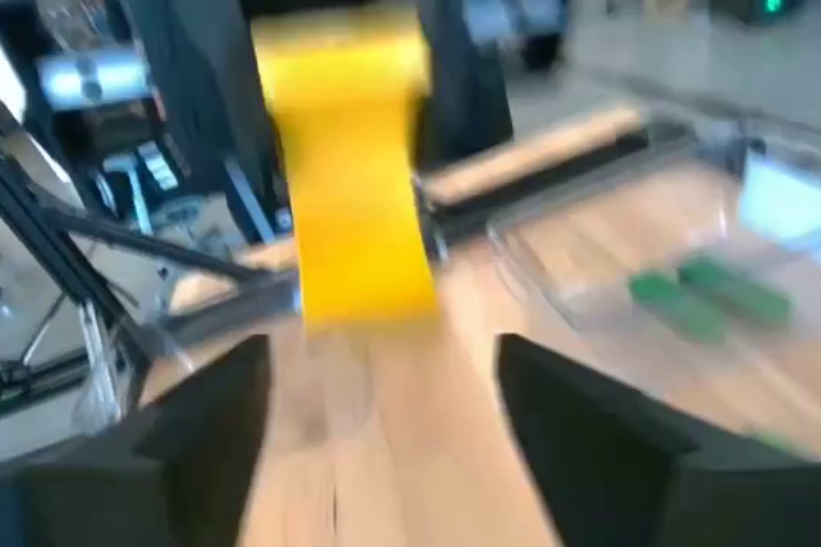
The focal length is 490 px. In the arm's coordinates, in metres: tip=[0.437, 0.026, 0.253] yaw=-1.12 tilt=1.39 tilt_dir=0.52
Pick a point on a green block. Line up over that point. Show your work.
Green block: pixel (698, 321)
Where the gripper would land: (391, 351)
Error right in the image ≈ 0.190 m
Error up in the image ≈ 0.221 m
Image right, in the arm's axes = (cos(yaw), sin(yaw)) = (cos(-1.12), sin(-1.12)) = (0.436, -0.900)
Image up, in the arm's axes = (-sin(yaw), cos(yaw)) = (0.900, 0.436)
Move = error right × image right + error up × image up = 0.190 × (0.436, -0.900) + 0.221 × (0.900, 0.436) = (0.282, -0.075) m
New position = tip + move = (0.437, 0.026) + (0.282, -0.075) = (0.719, -0.049) m
Length of the move = √(0.282² + (-0.075)²) = 0.292 m
Lined up already (within 0.02 m)? 0.292 ≥ 0.02, so no
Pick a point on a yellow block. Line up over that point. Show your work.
Yellow block: pixel (342, 63)
Where the gripper would land: (391, 351)
Error right in the image ≈ 0.010 m (measured parallel to the ground, though from here the point appears left of the landing spot)
Error up in the image ≈ 0.028 m
Image right, in the arm's axes = (cos(yaw), sin(yaw)) = (cos(-1.12), sin(-1.12)) = (0.436, -0.900)
Image up, in the arm's axes = (-sin(yaw), cos(yaw)) = (0.900, 0.436)
Move = error right × image right + error up × image up = 0.010 × (0.436, -0.900) + 0.028 × (0.900, 0.436) = (0.030, 0.003) m
New position = tip + move = (0.437, 0.026) + (0.030, 0.003) = (0.467, 0.029) m
Length of the move = √(0.030² + 0.003²) = 0.030 m
Lined up already (within 0.02 m)? 0.030 ≥ 0.02, so no
